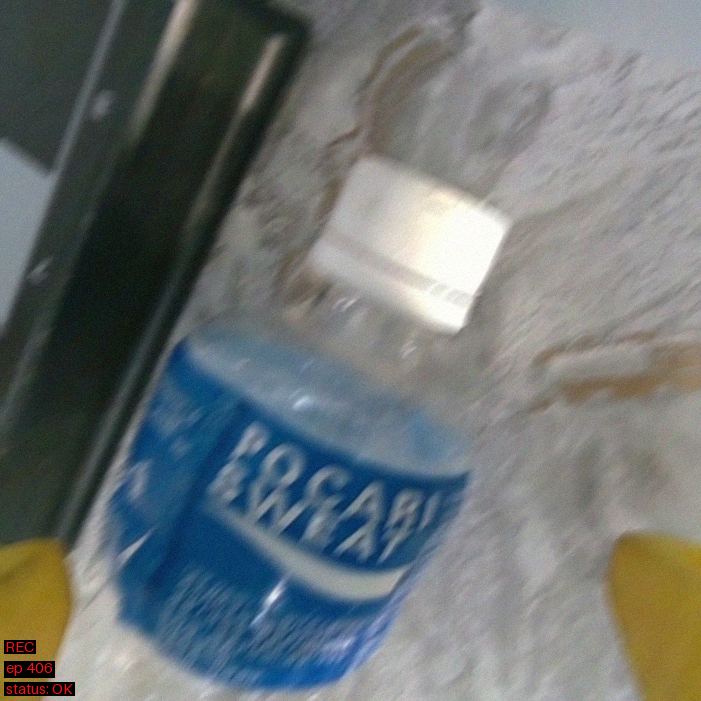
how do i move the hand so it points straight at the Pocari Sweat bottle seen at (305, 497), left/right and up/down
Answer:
0.005 metres left; 0.015 metres up
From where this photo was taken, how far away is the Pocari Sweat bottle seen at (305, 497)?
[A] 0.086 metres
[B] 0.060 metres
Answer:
[A]
